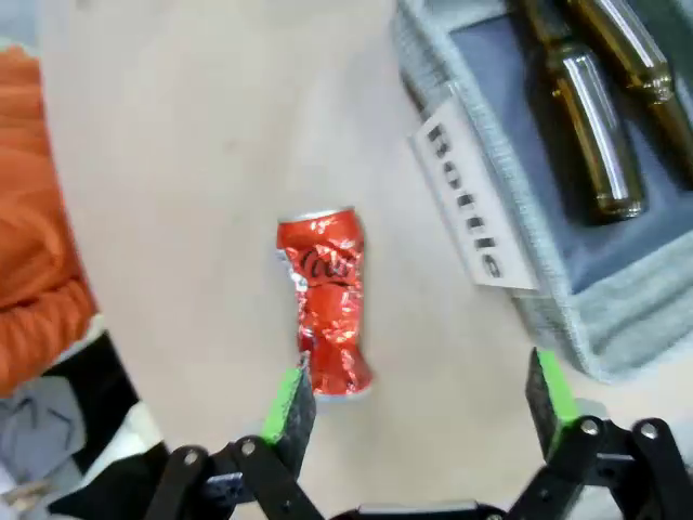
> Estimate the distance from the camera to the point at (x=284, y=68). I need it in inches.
11
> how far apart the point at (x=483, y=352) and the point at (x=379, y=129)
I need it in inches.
7
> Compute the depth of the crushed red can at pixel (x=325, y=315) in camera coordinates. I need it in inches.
10
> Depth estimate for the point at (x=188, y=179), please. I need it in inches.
11
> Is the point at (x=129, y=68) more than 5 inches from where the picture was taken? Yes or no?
yes
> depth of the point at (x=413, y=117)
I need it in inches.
10
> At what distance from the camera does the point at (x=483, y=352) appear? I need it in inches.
11
